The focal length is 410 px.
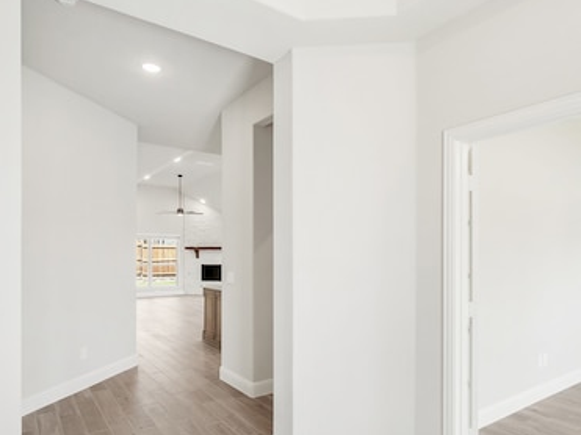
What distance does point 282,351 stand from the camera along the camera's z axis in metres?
2.83

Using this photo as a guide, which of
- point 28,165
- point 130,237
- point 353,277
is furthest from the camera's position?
point 130,237

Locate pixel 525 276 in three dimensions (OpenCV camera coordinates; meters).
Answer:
(2.23, 0.56, 3.57)

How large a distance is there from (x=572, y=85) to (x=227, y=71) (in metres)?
2.75

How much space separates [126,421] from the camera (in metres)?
3.51

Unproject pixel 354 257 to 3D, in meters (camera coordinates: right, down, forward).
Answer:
(0.44, 0.27, 2.62)

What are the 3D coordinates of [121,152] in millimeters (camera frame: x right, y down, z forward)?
(-1931, -730, 5197)

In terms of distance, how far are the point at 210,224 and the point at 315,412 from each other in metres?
12.5

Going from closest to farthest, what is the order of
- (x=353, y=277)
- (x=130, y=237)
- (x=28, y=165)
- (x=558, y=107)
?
(x=558, y=107)
(x=353, y=277)
(x=28, y=165)
(x=130, y=237)

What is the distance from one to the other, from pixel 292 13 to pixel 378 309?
6.00ft

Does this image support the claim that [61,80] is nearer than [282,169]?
No

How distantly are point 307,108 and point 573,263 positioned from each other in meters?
3.46

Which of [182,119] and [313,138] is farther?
[182,119]

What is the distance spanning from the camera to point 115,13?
2940mm

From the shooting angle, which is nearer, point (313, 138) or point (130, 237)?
point (313, 138)

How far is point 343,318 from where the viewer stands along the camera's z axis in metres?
2.61

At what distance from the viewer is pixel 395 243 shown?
8.34 feet

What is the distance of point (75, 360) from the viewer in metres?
4.36

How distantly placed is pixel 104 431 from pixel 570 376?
4.50 metres

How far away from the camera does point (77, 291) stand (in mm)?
4467

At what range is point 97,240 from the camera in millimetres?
4770

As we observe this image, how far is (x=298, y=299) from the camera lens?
8.83 feet

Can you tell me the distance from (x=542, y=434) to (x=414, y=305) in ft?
5.69
